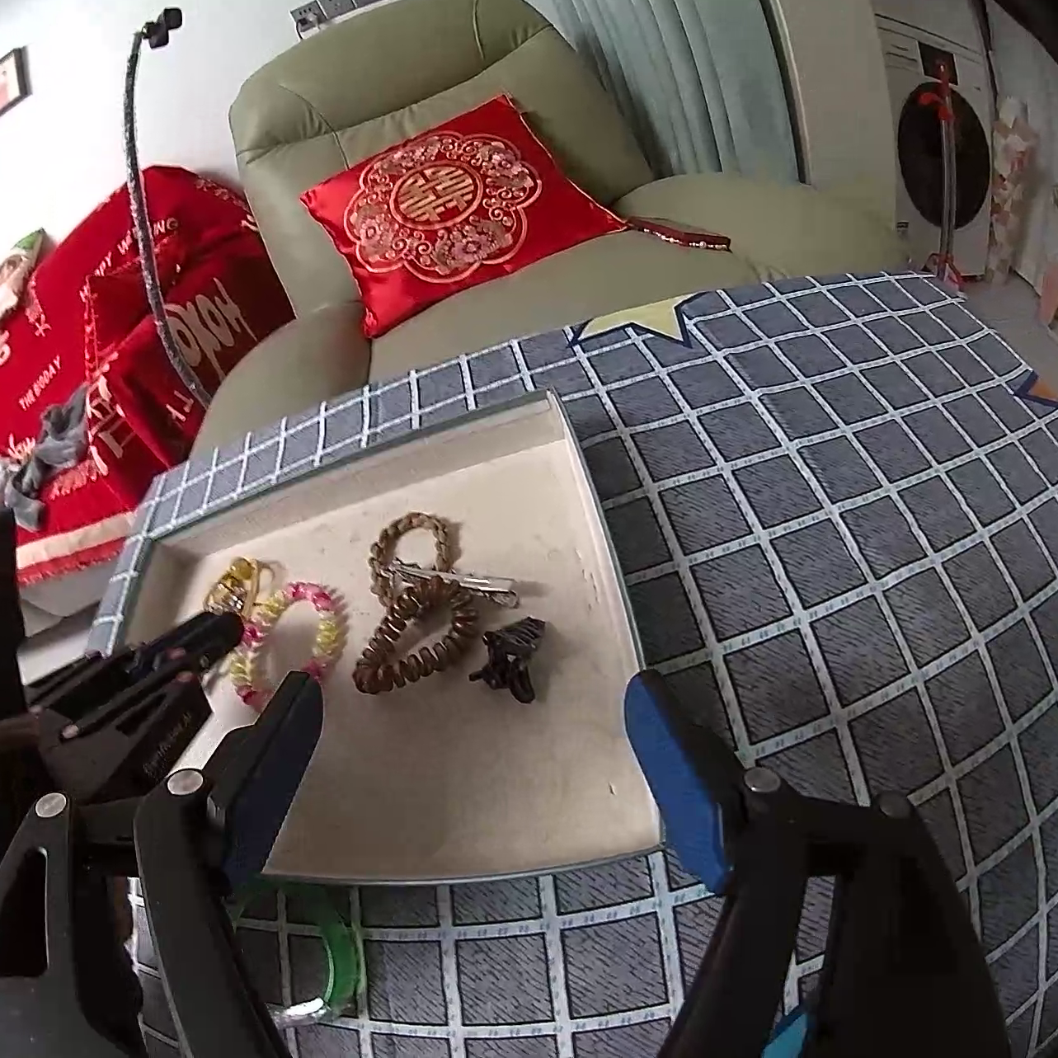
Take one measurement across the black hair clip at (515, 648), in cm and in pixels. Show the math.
True span ≈ 3.0 cm
Endpoints: (501, 688), (527, 616)
Span in the image = √((527 − 501)² + (688 − 616)²) = 77 px
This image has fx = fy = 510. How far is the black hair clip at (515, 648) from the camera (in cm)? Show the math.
Depth = focal length × true span ÷ span in the image = 510 × 3.0 ÷ 77 = 19.9 cm
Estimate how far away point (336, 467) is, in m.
0.275
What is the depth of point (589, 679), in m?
0.187
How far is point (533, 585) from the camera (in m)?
0.220
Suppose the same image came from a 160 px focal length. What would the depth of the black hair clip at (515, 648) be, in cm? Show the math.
Depth = focal length × true span ÷ span in the image = 160 × 3.0 ÷ 77 = 6.2 cm
